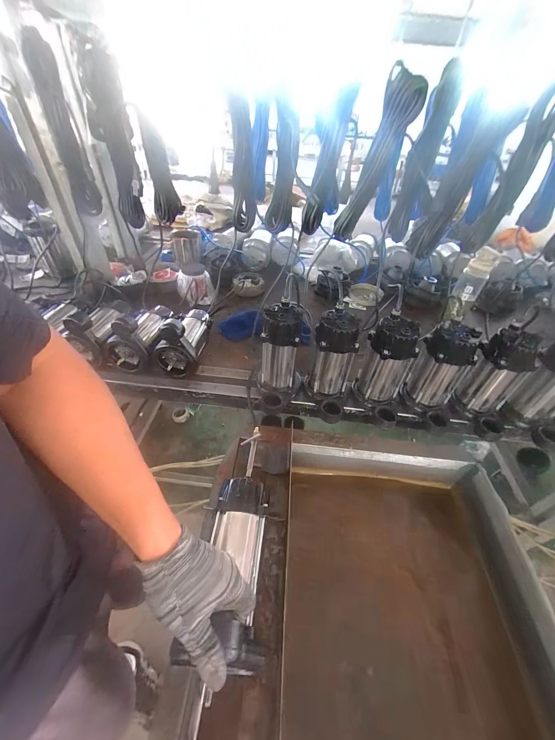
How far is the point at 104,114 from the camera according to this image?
655mm

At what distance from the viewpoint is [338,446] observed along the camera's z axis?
2.142 ft

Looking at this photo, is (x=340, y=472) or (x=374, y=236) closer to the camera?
(x=340, y=472)

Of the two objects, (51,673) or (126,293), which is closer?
(51,673)

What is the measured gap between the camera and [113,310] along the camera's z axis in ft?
2.720

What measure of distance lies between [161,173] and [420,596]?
1.096 m

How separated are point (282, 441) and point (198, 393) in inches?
10.50

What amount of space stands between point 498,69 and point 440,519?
1177 mm

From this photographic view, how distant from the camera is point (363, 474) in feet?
2.349

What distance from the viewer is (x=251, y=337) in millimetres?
928

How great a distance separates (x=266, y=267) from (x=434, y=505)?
41.80 inches

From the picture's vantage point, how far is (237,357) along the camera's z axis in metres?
0.855

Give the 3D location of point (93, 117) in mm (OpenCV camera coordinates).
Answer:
(-439, -605, 674)

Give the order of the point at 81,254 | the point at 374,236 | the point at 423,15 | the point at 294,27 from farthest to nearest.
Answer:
the point at 374,236 > the point at 81,254 > the point at 423,15 > the point at 294,27

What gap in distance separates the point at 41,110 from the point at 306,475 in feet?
3.596

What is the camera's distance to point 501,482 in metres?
1.369

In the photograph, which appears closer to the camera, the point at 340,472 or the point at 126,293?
the point at 340,472

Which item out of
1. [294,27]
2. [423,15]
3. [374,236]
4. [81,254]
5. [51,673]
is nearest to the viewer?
[51,673]

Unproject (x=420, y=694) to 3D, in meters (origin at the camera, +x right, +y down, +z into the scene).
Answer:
(0.251, 0.571, 0.495)

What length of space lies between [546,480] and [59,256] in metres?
2.442

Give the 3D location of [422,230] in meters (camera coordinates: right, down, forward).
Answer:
(0.384, -0.371, 0.747)

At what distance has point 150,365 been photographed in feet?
2.589

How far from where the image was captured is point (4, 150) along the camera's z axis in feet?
2.401
